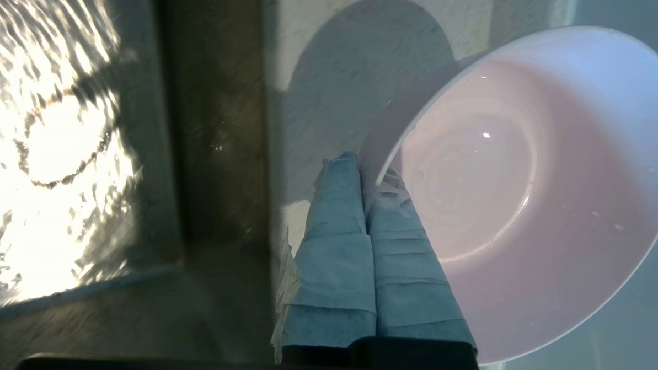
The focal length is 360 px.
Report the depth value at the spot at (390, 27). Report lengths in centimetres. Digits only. 20.9
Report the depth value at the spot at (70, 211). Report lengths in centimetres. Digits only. 31.4
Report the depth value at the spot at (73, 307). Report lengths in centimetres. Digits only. 32.1
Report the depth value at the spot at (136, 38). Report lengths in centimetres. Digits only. 31.0
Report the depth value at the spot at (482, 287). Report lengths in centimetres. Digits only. 19.5
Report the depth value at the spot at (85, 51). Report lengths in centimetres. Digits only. 29.5
